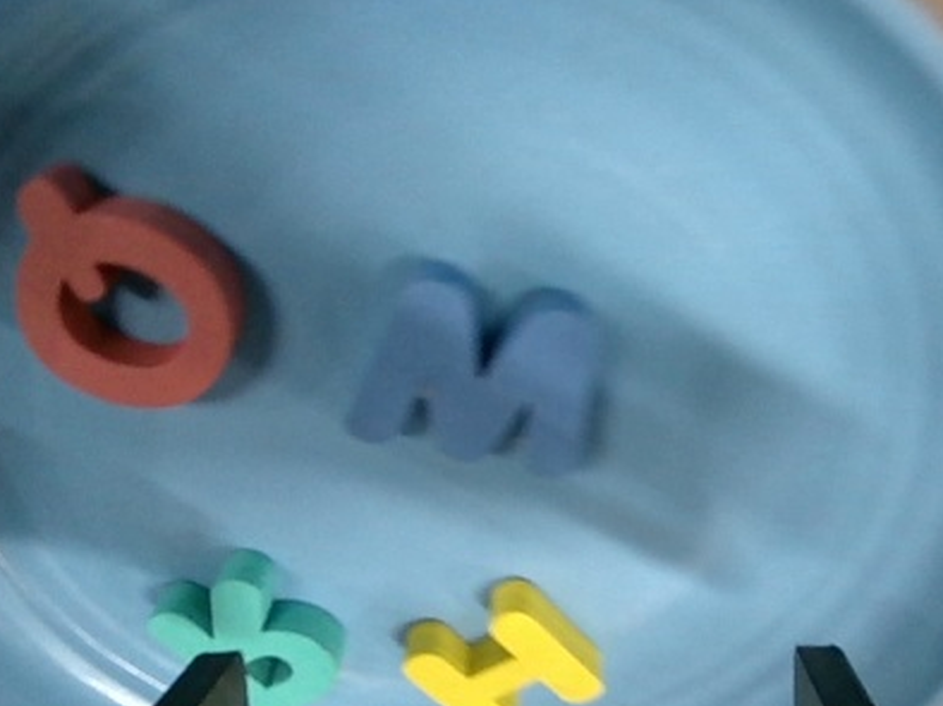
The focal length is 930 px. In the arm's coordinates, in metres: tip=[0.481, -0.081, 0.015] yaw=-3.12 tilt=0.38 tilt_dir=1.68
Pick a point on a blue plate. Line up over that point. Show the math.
Blue plate: pixel (374, 34)
Where the gripper would land: (524, 622)
Error right in the image: about -0.017 m
Error up in the image: about 0.105 m
Image right, in the arm's axes = (cos(yaw), sin(yaw)) = (cos(-3.12), sin(-3.12)) = (-1.000, -0.022)
Image up, in the arm's axes = (-sin(yaw), cos(yaw)) = (0.022, -1.000)
Move = error right * image right + error up * image up = -0.017 * (-1.000, -0.022) + 0.105 * (0.022, -1.000) = (0.019, -0.105) m
Goal = tip + move = (0.481, -0.081) + (0.019, -0.105) = (0.500, -0.186) m
Length of the move = sqrt(0.019^2 + (-0.105)^2) = 0.107 m
Lined up before moving (within 0.02 m)? 0.107 >= 0.02, so no
